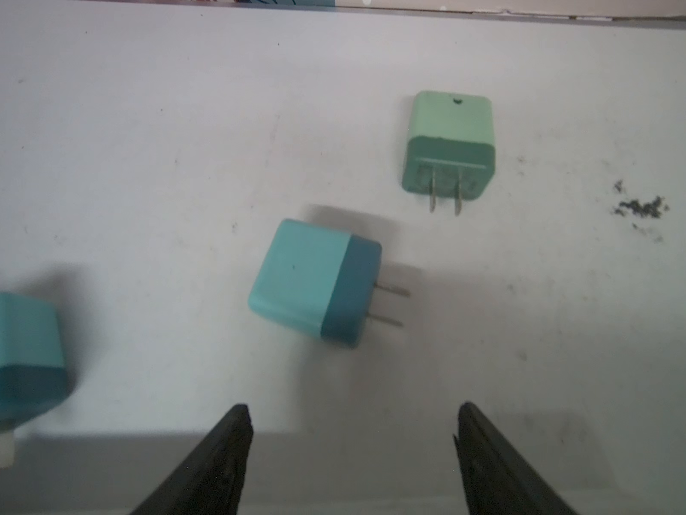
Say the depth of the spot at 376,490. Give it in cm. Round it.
11 cm
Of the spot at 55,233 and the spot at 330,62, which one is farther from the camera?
the spot at 330,62
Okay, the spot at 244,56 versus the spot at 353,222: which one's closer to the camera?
the spot at 353,222
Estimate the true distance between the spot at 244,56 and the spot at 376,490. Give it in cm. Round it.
24 cm
